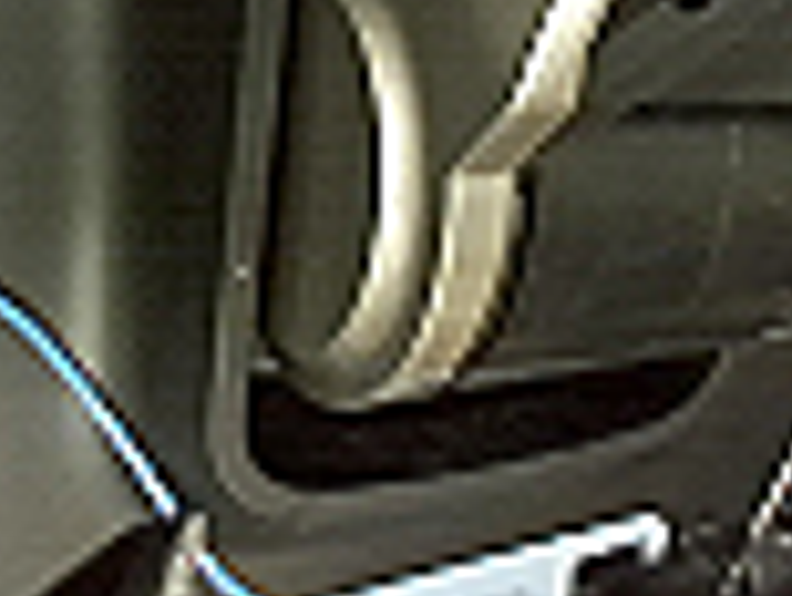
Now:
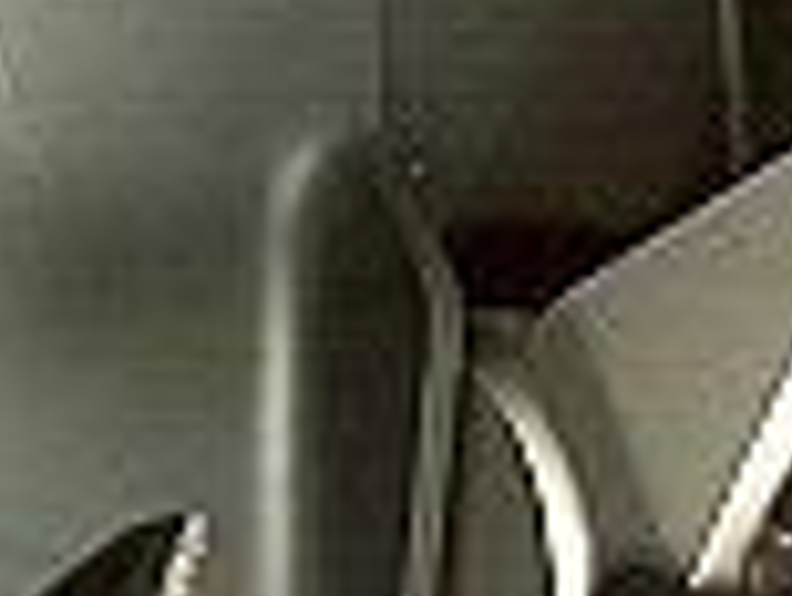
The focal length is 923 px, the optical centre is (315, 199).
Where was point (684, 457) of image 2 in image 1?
out of view
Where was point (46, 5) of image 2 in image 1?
out of view
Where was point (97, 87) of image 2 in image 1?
out of view
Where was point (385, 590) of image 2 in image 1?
[209, 225]
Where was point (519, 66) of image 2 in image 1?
out of view
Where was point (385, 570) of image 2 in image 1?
[209, 201]
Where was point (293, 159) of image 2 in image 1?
out of view
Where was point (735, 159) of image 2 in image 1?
out of view
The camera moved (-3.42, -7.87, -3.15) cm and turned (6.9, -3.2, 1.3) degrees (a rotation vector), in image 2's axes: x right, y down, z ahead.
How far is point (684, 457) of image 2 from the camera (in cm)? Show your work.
Match in image 1: out of view, so can't triangulate
Depth: about 20.4 cm
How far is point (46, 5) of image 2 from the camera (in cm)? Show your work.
Match in image 1: out of view, so can't triangulate
Depth: about 24.8 cm
